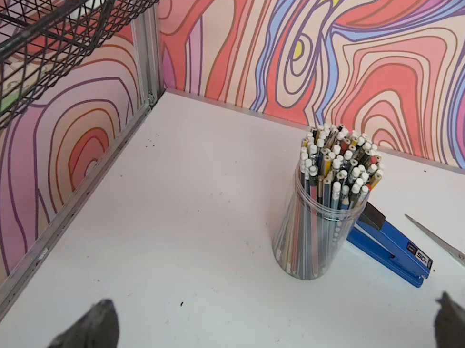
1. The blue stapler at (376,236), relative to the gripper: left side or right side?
It's right for the blue stapler at (376,236).
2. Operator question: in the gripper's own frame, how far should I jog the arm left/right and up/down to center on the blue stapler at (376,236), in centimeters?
Go 14.4 cm to the right and 22.4 cm down.
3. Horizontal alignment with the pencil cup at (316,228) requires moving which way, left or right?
For the pencil cup at (316,228), it's right.
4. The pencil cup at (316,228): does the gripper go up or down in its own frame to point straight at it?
In the gripper frame, the vertical direction toward the pencil cup at (316,228) is down.
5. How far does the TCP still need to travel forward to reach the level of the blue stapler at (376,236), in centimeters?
27.2 cm from the fingertips.
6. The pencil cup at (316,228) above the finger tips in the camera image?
Yes.
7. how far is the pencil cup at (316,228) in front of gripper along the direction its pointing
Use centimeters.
That'd be 20.7 cm.
